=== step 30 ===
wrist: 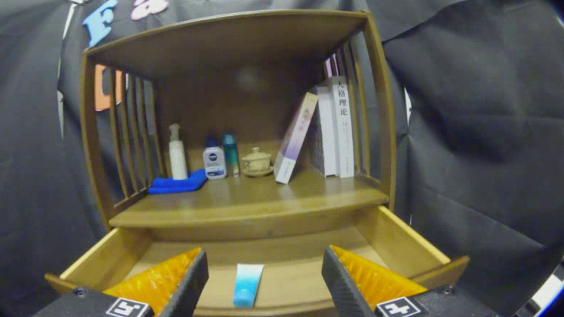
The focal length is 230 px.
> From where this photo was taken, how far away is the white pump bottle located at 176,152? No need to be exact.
Approximately 630 millimetres.
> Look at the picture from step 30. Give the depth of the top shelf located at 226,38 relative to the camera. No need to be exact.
Approximately 408 millimetres.
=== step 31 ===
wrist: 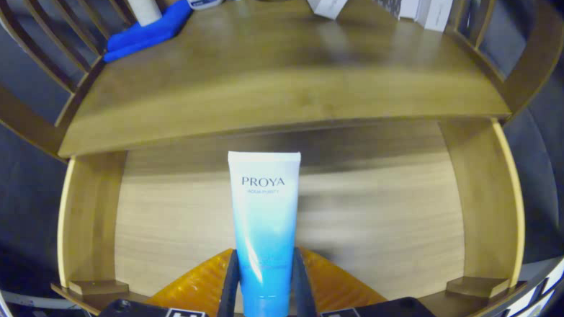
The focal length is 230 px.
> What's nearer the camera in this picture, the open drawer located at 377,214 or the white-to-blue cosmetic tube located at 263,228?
The white-to-blue cosmetic tube.
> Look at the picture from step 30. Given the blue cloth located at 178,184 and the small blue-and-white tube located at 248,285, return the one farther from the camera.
The blue cloth.
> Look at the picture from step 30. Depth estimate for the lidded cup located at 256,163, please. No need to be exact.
Approximately 635 millimetres.
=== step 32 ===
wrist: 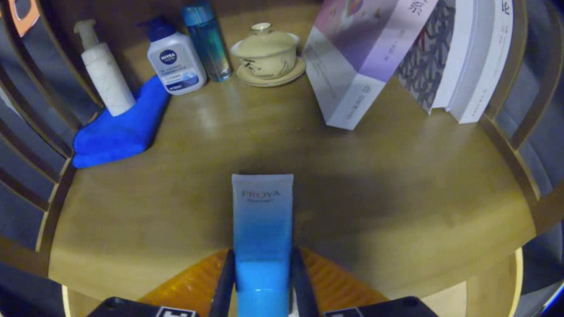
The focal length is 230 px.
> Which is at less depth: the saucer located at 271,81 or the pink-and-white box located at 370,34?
The pink-and-white box.
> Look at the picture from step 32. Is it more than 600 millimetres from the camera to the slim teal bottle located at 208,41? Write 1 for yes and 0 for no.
0
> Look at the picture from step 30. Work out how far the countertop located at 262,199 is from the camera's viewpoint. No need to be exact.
Approximately 454 millimetres.
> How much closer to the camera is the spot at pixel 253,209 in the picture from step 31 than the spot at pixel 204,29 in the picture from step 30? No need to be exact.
231 millimetres.
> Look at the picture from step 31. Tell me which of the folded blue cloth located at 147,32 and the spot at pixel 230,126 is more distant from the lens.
The folded blue cloth located at 147,32.
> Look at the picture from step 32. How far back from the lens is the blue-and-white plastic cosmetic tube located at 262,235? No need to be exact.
Approximately 124 millimetres.
